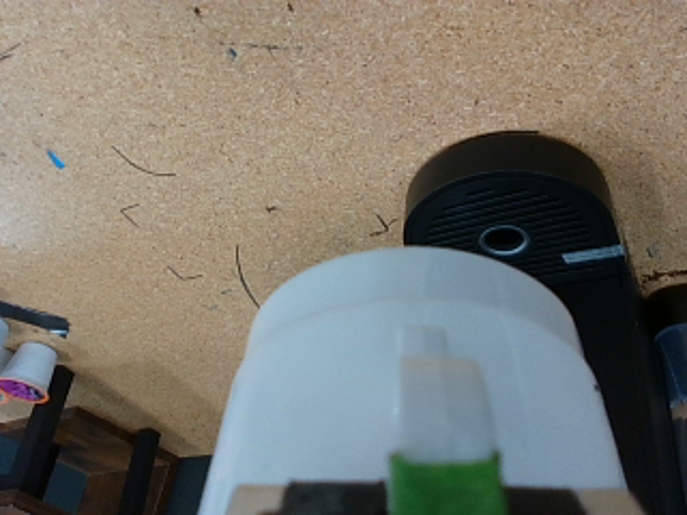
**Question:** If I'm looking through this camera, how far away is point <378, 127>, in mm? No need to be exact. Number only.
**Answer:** 365

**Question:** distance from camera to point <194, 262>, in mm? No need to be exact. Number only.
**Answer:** 494

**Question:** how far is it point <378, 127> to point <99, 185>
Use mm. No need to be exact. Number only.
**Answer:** 194

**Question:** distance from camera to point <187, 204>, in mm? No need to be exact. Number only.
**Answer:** 440

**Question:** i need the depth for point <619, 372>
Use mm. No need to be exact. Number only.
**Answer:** 358

